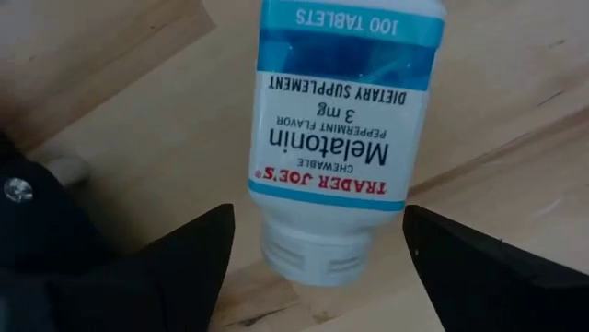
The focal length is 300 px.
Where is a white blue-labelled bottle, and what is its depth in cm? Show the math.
Location: (340, 138)
Edge pixels: (251, 133), (417, 146)
Size in the image = sqrt((417 - 251)^2 + (146 - 133)^2) = 167 px
Real size ≈ 4.7 cm
Depth = focal length * real size / size in the image = 300 * 4.7 / 167 = 8.4 cm
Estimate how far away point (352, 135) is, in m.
0.079
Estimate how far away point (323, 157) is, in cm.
8.1
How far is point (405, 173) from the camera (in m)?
0.085
